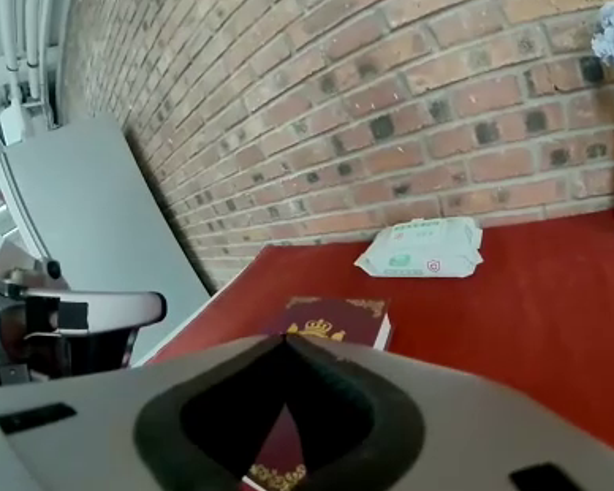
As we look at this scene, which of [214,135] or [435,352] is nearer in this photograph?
[435,352]

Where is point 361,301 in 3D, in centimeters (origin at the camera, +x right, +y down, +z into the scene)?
(6.7, 6.9, 29.0)

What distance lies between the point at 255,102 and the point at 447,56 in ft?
1.35

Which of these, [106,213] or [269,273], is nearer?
[269,273]

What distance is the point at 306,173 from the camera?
0.55m

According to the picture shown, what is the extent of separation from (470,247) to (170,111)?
0.91 metres

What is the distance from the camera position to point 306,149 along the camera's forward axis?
51.2 cm

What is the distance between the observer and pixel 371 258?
41.0 cm

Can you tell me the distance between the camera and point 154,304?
0.16 metres

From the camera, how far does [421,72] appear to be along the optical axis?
0.32 m

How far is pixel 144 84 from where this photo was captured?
2.159ft

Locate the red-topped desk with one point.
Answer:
(572,311)

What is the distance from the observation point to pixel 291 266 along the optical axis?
58.3 cm

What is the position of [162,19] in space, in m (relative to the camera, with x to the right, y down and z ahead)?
(-0.430, -0.680, 0.461)

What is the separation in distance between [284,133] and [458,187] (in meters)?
0.38

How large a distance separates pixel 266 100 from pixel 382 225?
38.9 centimetres

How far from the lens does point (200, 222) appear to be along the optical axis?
3.071ft

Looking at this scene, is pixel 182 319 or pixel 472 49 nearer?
pixel 472 49
